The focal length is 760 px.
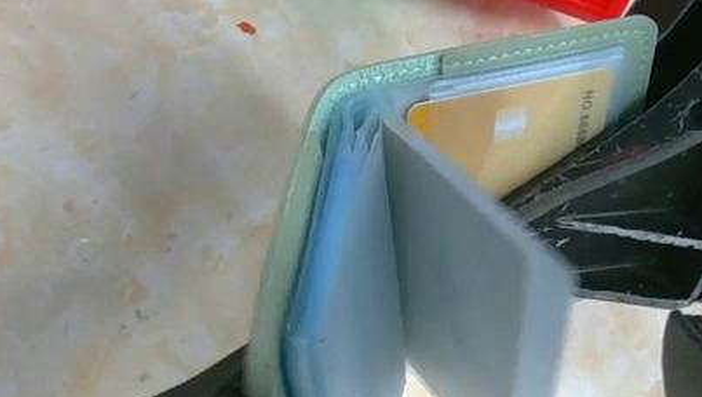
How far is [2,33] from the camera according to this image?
252 millimetres

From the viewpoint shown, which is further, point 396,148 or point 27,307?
point 27,307

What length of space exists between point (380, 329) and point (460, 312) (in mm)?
17

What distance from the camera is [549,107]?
0.590 feet

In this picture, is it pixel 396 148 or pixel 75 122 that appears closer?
pixel 396 148

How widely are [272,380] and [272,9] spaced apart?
229mm

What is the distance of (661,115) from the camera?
0.586 feet

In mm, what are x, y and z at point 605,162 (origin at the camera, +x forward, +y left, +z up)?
(182, -64, 9)

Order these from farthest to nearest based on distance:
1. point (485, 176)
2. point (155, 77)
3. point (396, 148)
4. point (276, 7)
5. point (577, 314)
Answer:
point (577, 314)
point (276, 7)
point (155, 77)
point (485, 176)
point (396, 148)

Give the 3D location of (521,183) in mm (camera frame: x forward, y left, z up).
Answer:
(192, -45, 4)

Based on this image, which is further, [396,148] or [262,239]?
[262,239]

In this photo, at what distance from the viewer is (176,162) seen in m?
0.27

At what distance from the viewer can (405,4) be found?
362mm

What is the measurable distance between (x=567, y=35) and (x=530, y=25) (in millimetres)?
259

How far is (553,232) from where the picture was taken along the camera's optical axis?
0.640 feet

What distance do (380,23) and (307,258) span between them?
244 millimetres

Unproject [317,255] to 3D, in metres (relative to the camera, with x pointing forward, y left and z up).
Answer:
(0.123, 0.005, -0.009)

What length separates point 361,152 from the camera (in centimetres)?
14.2

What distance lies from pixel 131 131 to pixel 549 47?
0.497ft

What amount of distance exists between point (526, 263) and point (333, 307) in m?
0.03

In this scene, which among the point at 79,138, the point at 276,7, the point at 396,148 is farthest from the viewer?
the point at 276,7

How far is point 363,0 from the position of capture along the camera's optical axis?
34.6 centimetres

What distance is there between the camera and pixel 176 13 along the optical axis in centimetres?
29.0
